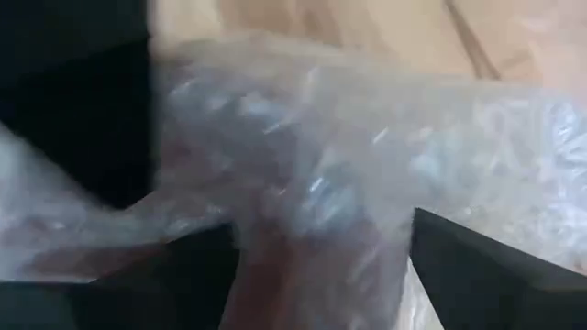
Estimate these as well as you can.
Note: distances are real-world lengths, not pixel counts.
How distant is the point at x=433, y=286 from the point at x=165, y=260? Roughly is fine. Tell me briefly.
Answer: About 74 millimeters.
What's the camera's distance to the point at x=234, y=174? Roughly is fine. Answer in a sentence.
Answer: The point at x=234, y=174 sits about 110 millimeters away.
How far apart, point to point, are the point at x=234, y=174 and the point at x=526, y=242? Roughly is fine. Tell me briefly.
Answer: About 126 millimeters.
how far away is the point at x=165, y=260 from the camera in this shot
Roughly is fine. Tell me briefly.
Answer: Roughly 65 millimeters from the viewpoint.
